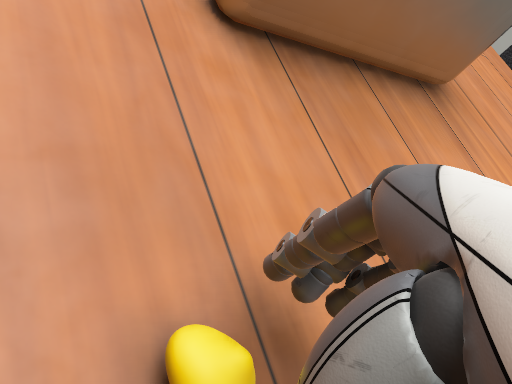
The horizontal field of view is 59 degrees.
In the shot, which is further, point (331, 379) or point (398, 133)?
point (398, 133)

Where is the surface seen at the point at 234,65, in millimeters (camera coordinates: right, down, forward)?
(-18, -104, 376)

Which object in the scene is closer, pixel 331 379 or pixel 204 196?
pixel 331 379

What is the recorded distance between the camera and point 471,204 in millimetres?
91

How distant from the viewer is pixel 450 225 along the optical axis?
8.9 cm

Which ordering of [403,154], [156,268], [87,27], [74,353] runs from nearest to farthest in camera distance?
[74,353]
[156,268]
[87,27]
[403,154]

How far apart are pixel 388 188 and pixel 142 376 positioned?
0.13 meters

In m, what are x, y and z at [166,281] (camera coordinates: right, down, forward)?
(-0.044, 0.044, 0.223)

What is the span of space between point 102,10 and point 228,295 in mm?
222

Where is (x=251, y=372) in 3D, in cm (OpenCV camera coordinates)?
(-0.2, 7.3, 18.5)

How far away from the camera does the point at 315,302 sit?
0.27m

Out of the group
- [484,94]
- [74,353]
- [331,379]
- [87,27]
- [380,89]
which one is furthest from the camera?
[484,94]

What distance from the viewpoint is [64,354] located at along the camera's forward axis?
17.9 centimetres

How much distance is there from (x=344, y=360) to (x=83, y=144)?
201 mm

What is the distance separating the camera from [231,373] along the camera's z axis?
177 mm

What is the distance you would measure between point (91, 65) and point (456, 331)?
268 mm

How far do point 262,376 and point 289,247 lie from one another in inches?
2.80

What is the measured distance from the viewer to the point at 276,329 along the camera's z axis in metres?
0.24

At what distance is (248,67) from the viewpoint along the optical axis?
386mm

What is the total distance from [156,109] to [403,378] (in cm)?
24.7

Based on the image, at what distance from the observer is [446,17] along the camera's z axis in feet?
1.61

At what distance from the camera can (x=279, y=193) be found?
1.016 ft

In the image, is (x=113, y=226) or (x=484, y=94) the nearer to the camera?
(x=113, y=226)
